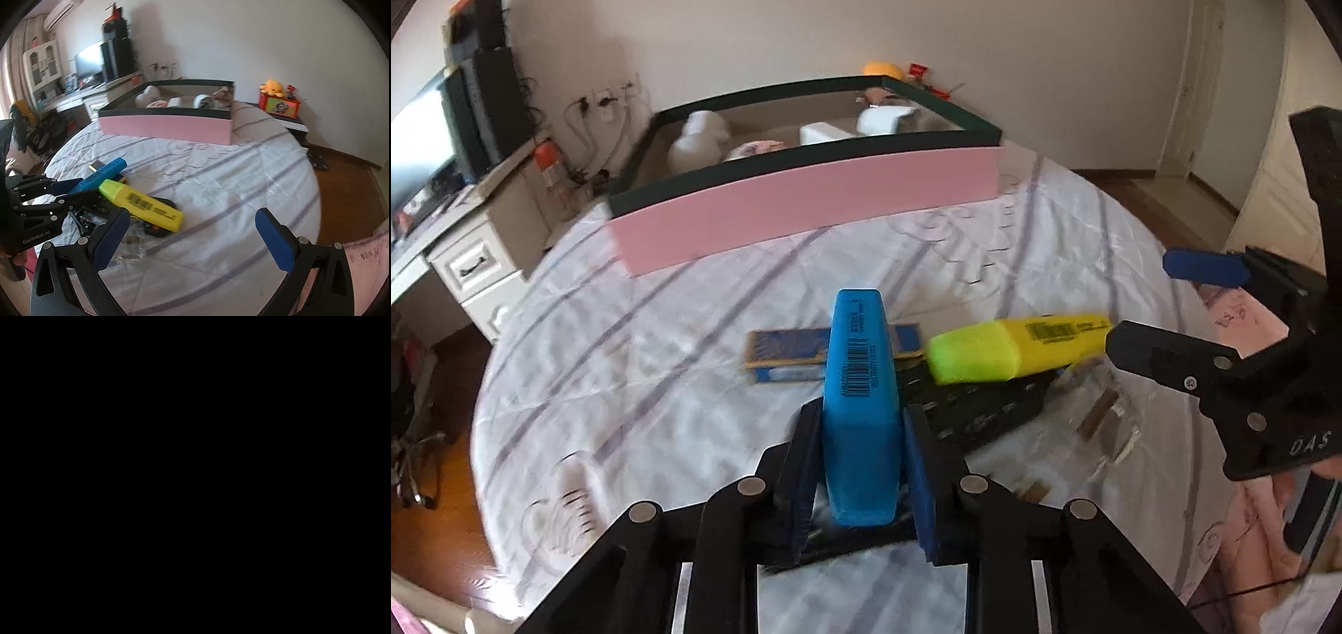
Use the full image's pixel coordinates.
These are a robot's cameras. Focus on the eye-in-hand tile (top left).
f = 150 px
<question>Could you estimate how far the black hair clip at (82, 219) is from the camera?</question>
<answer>In this image, the depth of the black hair clip at (82, 219) is roughly 13.6 cm.</answer>
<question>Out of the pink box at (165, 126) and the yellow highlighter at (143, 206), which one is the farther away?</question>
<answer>Between the pink box at (165, 126) and the yellow highlighter at (143, 206), the greater distance from the camera belongs to the pink box.</answer>
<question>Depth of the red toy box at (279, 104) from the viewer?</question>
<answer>Along the camera's viewing axis, the red toy box at (279, 104) is 93.8 cm out.</answer>
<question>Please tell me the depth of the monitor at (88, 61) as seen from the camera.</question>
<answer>The depth of the monitor at (88, 61) is 98.8 cm.</answer>
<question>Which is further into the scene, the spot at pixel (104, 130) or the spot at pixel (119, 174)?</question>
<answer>Comparing how far the spot at pixel (104, 130) and the spot at pixel (119, 174) are from the camera, the farther is the spot at pixel (104, 130).</answer>
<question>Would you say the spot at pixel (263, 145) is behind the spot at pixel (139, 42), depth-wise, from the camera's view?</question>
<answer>Nope.</answer>
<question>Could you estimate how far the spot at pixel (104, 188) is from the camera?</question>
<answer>The distance from the camera to the spot at pixel (104, 188) is 14.7 cm.</answer>
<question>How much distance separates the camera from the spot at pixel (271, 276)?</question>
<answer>The image puts the spot at pixel (271, 276) at a depth of 9.2 cm.</answer>
